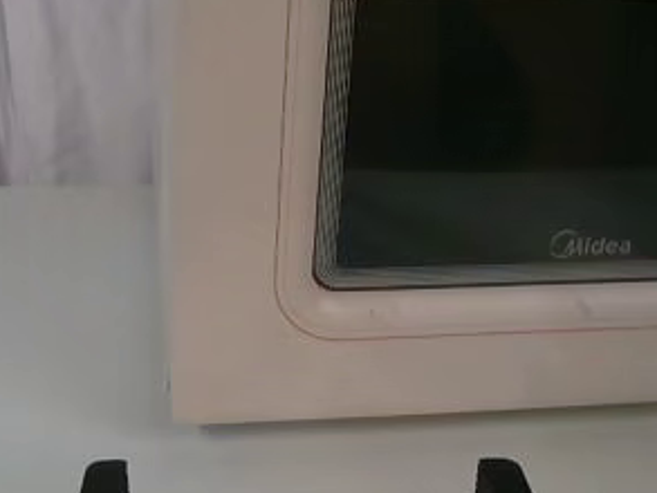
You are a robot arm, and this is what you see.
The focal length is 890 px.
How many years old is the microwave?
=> Can't tell from the photo
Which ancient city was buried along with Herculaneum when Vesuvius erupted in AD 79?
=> Pompeii
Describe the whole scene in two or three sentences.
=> A pale Midea microwave with a dark window sits on a smooth, light-coloured surface, with only its lower left part in view. Pale, softly folded fabric hangs in the upper left corner. Two black gripper tips poke up from the bottom edge.
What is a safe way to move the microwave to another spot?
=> Unplug it, make sure it's empty, and lift it from underneath with support on both sides.
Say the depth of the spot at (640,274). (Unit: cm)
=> Roughly 37.7 cm from the viewpoint.
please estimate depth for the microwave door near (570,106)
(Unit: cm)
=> It's 33.4 cm away.
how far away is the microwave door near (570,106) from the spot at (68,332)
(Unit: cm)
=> Best guess: 26.5 cm.
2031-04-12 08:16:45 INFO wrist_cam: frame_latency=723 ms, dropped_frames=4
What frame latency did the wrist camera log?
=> The wrist camera logged a frame latency of 723 ms.
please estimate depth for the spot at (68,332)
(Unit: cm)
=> I'd estimate 44.4 cm.
